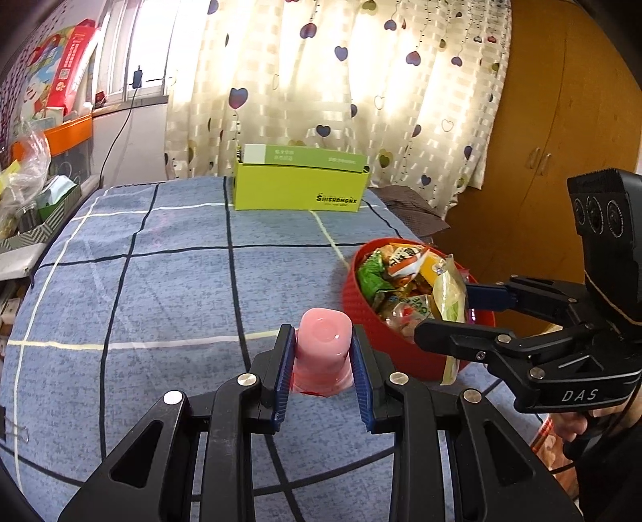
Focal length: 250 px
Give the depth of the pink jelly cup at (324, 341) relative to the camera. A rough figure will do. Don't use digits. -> one hundred five millimetres
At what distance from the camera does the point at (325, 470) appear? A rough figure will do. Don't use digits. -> one hundred fifty-nine millimetres
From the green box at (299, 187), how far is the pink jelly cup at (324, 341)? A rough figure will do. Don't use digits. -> four hundred six millimetres
